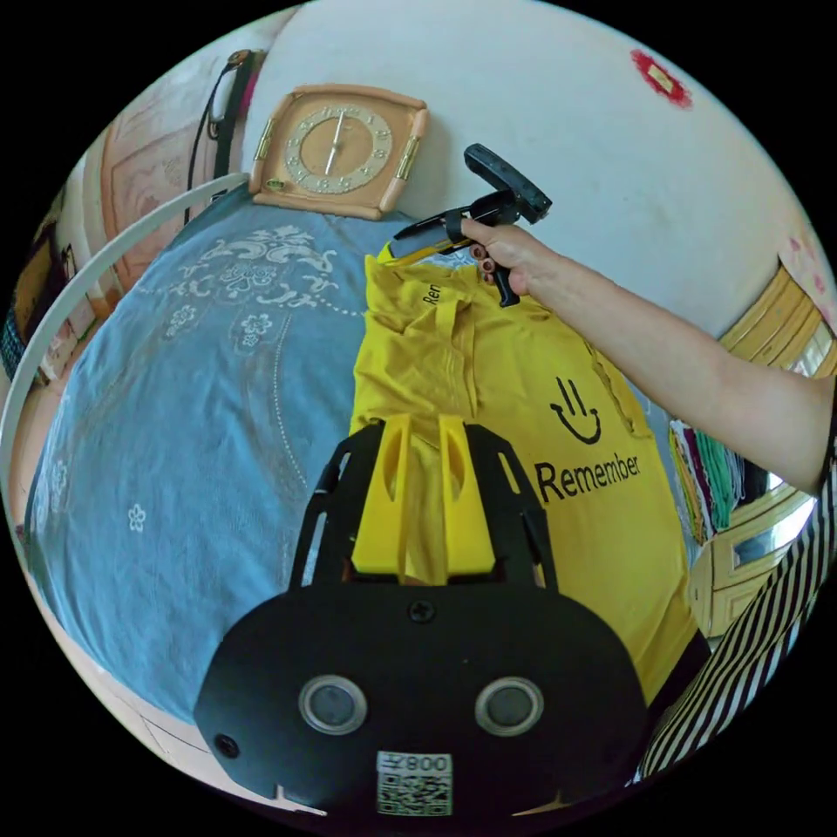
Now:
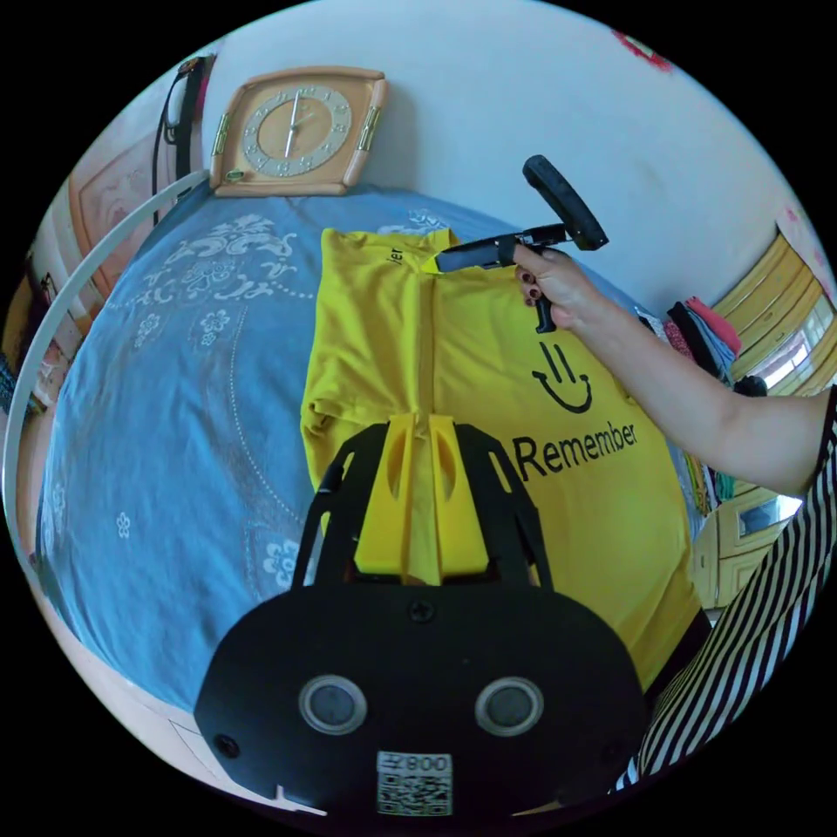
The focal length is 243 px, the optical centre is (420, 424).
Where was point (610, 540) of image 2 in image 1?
[617, 561]
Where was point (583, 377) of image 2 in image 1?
[593, 411]
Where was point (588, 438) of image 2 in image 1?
[597, 468]
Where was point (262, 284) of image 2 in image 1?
[305, 296]
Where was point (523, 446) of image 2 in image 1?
[544, 471]
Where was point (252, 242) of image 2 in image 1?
[293, 253]
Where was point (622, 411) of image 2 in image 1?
[626, 443]
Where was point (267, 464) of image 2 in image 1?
[311, 470]
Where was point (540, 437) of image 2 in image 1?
[558, 463]
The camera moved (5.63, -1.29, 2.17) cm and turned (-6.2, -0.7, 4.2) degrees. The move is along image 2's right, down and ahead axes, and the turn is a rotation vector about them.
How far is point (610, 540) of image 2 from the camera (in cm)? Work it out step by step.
Match in image 1: (617, 561)
Lens distortion: too large to triangulate
Depth by eye ≈ 34.7 cm
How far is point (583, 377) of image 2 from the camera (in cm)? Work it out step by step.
Match in image 1: (593, 411)
Lens distortion: too large to triangulate
Depth by eye ≈ 49.8 cm
